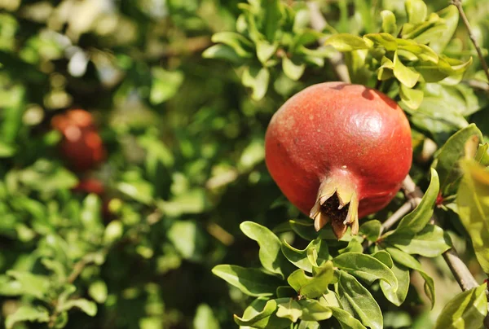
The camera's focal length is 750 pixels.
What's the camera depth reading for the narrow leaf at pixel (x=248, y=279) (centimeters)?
44.8 cm
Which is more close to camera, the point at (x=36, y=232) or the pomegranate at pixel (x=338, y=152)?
The pomegranate at pixel (x=338, y=152)
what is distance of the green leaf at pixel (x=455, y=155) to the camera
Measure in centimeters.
45.6 cm
